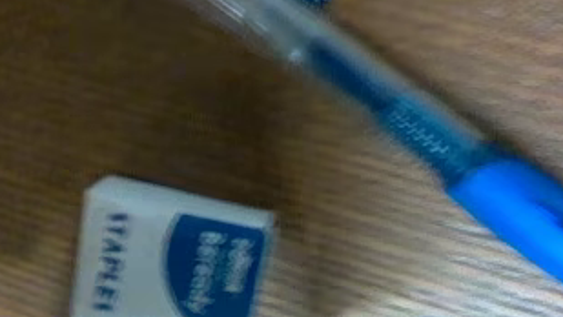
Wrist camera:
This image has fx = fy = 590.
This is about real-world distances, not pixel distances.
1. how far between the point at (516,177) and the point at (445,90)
Estimated: 1.8 cm.
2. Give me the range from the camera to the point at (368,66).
That's 9.8 cm.
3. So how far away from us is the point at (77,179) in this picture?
Maybe 10.6 cm.
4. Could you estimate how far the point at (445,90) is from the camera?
Maybe 10.3 cm.
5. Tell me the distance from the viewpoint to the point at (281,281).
11.0 cm, roughly.
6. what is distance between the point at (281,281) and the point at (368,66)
Looks like 4.1 cm.
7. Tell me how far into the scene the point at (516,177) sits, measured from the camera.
Around 9.6 cm.
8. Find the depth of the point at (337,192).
10.7 cm or so.
